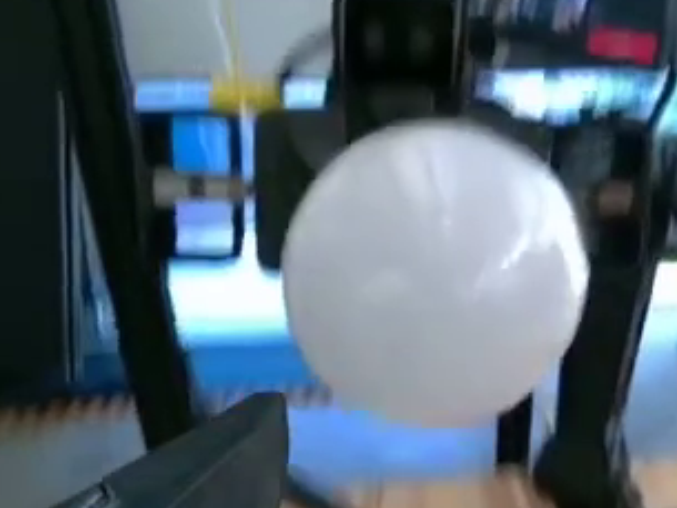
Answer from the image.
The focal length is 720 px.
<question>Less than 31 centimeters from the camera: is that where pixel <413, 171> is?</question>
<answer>yep</answer>
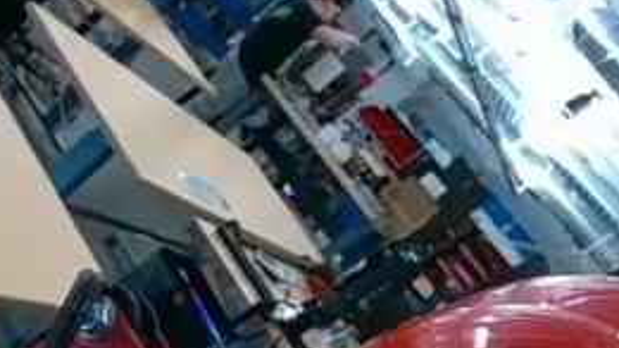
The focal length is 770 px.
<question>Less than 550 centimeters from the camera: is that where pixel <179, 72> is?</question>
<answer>yep</answer>
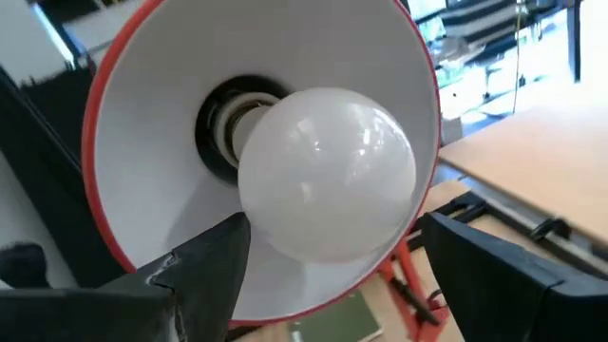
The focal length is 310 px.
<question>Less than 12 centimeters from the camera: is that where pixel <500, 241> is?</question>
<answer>yep</answer>
